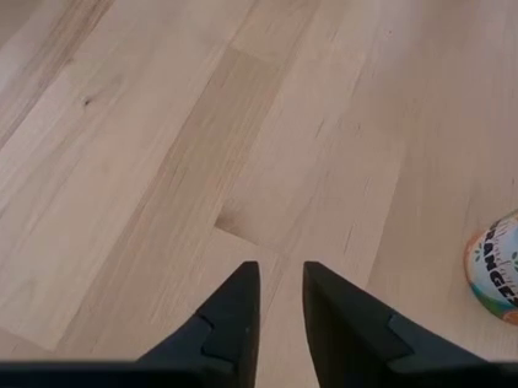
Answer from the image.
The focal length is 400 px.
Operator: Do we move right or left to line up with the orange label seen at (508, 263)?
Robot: right
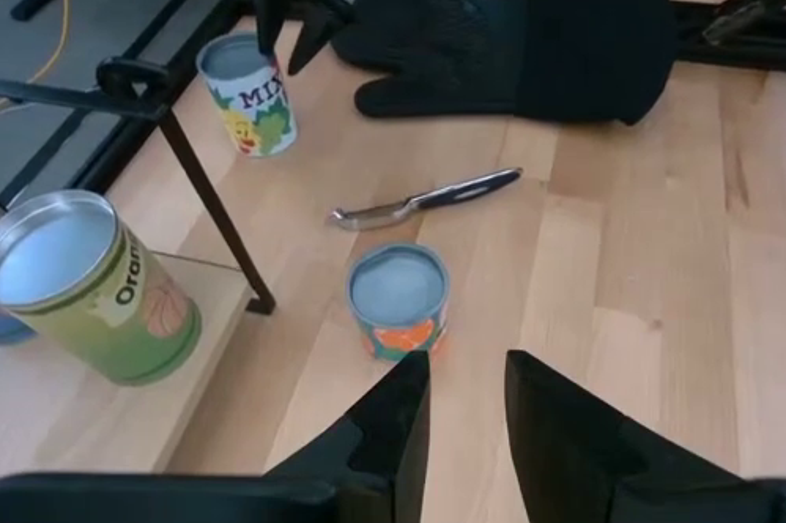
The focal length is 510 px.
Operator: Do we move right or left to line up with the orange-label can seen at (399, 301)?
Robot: left
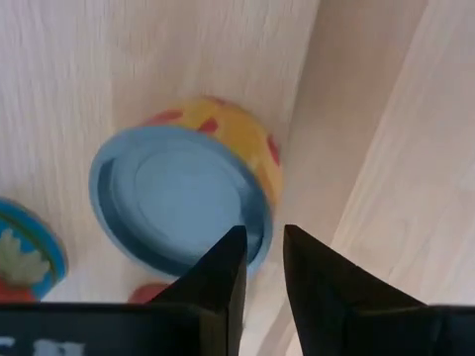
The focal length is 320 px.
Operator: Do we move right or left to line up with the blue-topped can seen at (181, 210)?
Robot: left
